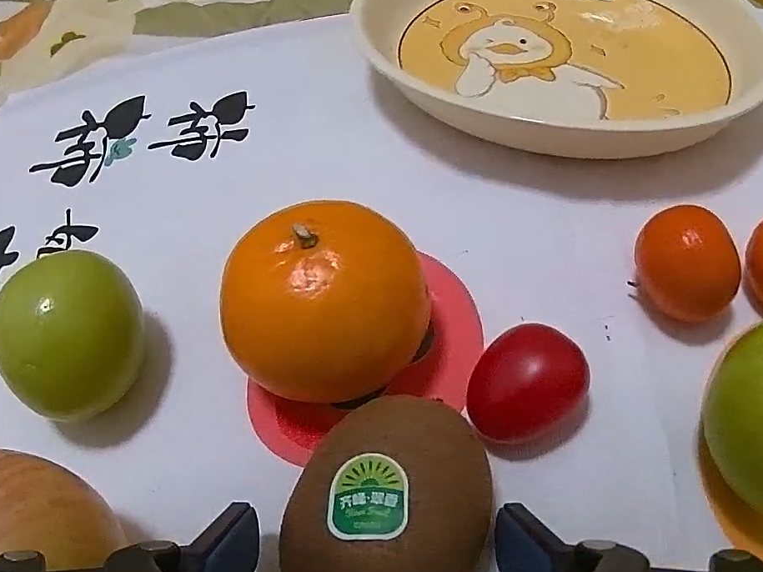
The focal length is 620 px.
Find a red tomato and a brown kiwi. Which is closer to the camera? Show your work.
Red tomato: pixel (524, 381), depth ~ 15.8 cm
Brown kiwi: pixel (384, 519), depth ~ 13.0 cm
Compare the depths: 13.0 < 15.8
Closer to the camera: brown kiwi
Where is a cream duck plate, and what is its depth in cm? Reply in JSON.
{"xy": [564, 42], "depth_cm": 25.9}
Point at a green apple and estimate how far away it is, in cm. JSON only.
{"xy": [67, 332], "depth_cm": 17.1}
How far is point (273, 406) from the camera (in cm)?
19.1
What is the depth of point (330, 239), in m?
0.160
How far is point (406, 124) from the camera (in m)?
0.251
